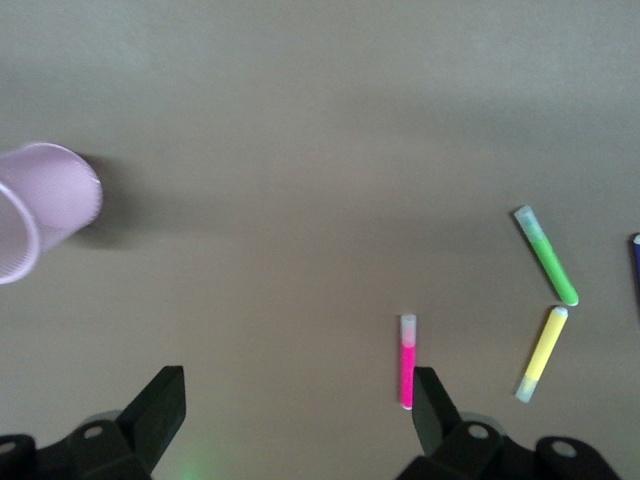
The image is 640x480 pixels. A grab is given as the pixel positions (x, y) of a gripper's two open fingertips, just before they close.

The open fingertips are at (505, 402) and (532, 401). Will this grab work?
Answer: No

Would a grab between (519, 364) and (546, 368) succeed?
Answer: Yes

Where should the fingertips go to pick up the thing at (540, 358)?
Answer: [[526, 340], [557, 348]]

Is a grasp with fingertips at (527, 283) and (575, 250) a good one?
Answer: Yes

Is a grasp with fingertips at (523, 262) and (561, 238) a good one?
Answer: Yes

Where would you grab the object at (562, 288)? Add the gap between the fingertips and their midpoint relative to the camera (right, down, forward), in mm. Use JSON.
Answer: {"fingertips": [[529, 267], [562, 249]], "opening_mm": 36, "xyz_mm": [229, 15, 395]}

